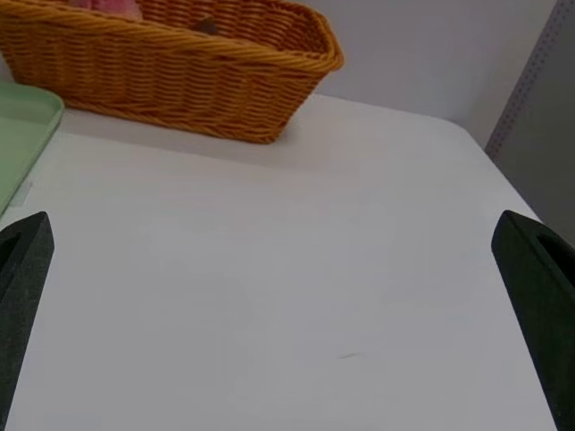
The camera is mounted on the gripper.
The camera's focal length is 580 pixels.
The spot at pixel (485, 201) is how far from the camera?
51 cm
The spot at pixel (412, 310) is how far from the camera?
35 cm
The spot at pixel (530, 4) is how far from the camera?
63 cm
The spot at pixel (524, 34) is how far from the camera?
65 cm
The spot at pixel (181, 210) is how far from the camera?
37 cm
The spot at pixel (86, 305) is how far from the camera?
28 cm
